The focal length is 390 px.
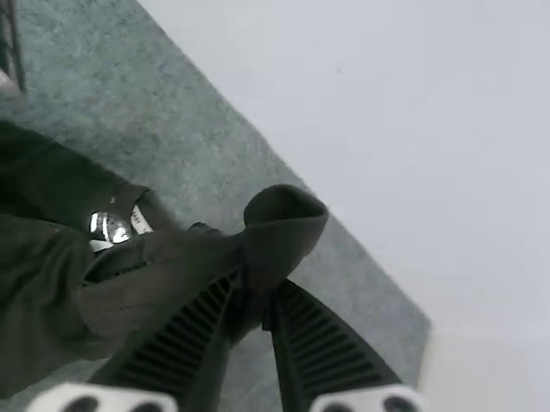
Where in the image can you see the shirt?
(130, 283)

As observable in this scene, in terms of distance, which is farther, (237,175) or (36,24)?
(237,175)

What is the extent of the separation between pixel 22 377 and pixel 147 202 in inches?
5.82

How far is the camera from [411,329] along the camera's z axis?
21.71 inches

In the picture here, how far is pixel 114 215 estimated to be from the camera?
0.31m

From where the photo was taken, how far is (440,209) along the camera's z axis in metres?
0.41

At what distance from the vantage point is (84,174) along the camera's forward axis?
29.9 centimetres

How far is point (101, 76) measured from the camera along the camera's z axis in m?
0.32

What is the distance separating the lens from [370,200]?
44.4cm

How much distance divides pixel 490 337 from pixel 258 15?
0.49 meters

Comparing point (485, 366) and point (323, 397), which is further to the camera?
point (485, 366)

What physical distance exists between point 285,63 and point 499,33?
0.561 feet

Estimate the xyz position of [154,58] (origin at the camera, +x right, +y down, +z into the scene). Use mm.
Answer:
(-119, -137, 360)

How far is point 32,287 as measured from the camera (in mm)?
261

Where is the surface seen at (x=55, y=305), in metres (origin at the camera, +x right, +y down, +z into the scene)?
(-0.156, 0.067, 0.266)

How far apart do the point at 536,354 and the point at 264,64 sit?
46.3 centimetres

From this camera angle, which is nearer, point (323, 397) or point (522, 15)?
point (323, 397)

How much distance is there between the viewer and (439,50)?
0.956 ft
